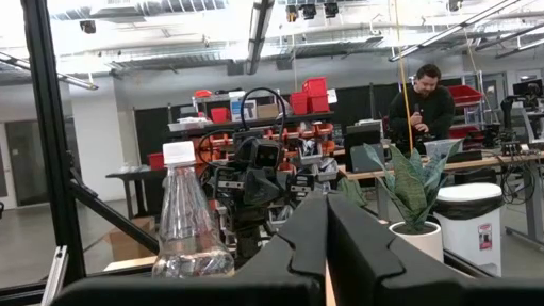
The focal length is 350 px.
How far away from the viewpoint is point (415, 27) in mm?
4449

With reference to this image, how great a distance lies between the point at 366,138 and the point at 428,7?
116.21 inches

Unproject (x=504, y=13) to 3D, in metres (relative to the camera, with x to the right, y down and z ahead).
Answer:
(3.042, -1.828, 4.336)

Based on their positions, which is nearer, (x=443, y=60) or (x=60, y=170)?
(x=60, y=170)

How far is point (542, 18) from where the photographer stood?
440.1 cm

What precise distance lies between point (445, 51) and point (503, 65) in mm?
827

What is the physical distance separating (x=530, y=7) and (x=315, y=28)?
286.0 centimetres

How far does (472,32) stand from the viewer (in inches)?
177.26

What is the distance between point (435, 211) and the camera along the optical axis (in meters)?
2.105

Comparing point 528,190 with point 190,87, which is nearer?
point 528,190

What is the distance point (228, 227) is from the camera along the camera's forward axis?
0.749 m

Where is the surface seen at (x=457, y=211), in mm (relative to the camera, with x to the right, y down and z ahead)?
(1092, 345, 1993)

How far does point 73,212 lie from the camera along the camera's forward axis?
0.714 meters

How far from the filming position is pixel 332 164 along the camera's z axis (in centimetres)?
236.1

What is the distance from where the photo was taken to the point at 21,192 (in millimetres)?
4480

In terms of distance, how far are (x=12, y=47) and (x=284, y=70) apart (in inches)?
128.04

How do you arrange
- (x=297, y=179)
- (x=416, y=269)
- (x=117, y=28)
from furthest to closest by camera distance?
(x=117, y=28) > (x=297, y=179) > (x=416, y=269)

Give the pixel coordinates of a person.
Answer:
(426,102)
